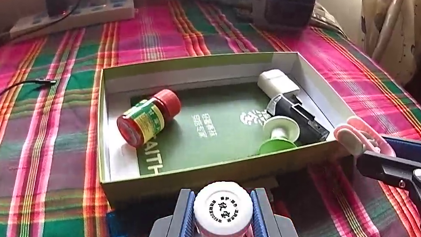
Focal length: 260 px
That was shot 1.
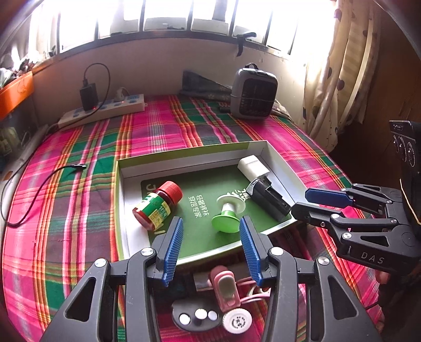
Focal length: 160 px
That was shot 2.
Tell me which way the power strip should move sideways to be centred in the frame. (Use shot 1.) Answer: Right.
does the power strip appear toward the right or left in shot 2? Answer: Left.
